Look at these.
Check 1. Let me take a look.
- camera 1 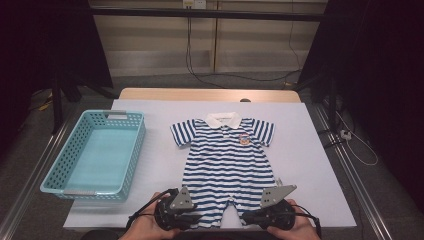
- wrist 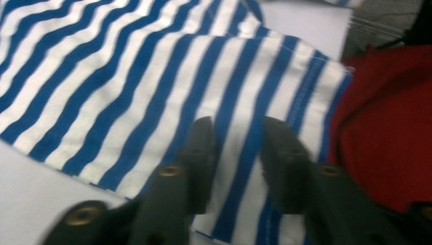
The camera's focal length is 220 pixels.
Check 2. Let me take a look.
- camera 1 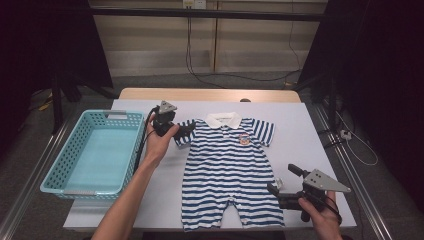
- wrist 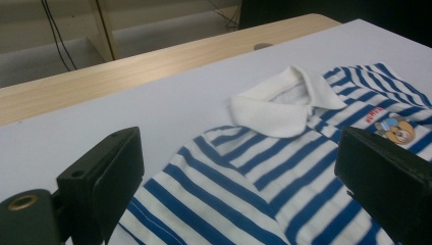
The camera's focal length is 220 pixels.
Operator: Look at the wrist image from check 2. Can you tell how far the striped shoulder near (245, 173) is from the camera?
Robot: It's about 0.185 m away.
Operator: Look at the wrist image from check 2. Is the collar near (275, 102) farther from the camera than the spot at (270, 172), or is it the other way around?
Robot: It would be the collar near (275, 102).
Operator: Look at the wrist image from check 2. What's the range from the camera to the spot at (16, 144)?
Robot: I'd say 0.196 m.
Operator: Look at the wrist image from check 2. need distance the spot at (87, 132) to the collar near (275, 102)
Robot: Somewhere around 0.193 m.
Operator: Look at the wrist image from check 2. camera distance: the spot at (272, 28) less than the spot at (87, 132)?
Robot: No
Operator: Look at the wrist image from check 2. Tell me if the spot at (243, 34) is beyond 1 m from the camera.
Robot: No
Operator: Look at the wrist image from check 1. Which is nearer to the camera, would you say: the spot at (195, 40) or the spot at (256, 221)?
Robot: That's the spot at (256, 221).
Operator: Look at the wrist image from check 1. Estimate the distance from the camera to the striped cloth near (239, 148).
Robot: Its depth is about 0.095 m.
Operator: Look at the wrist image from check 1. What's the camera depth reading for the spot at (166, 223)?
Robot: About 0.050 m.
